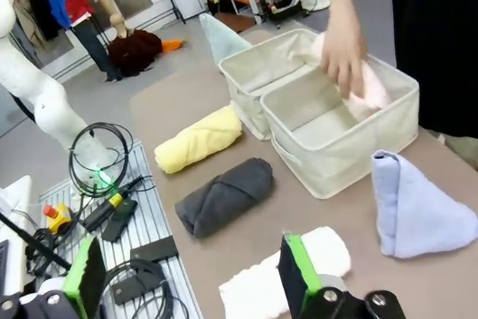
| the light blue towel near (420, 220) depth (cm) | 39.8 |
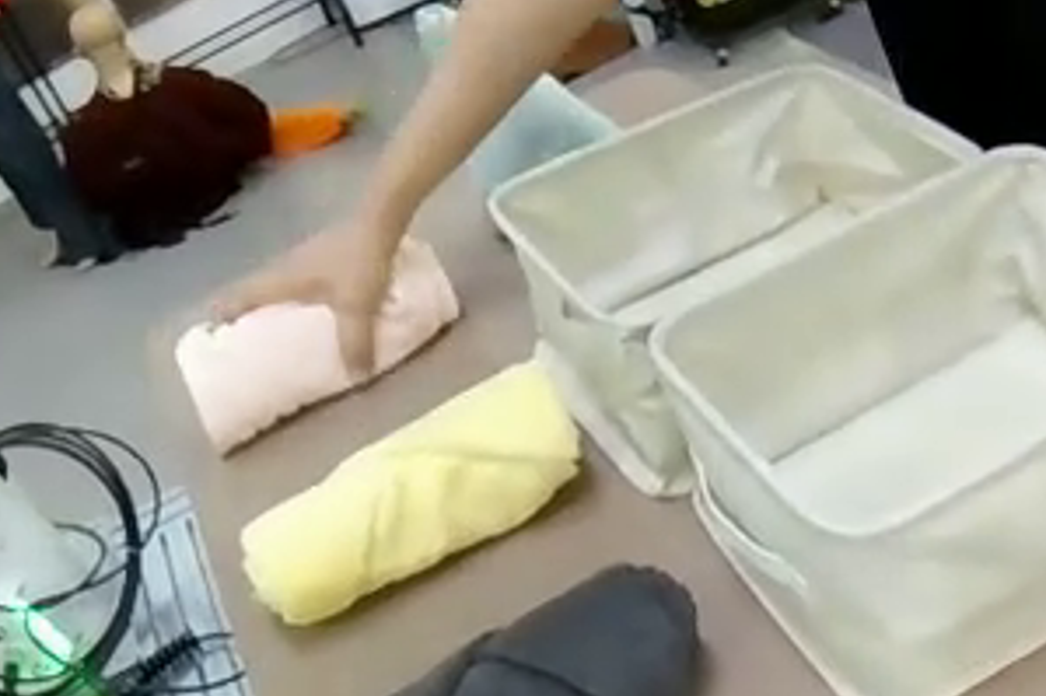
| the yellow towel near (491, 452) depth (cm) | 77.5 |
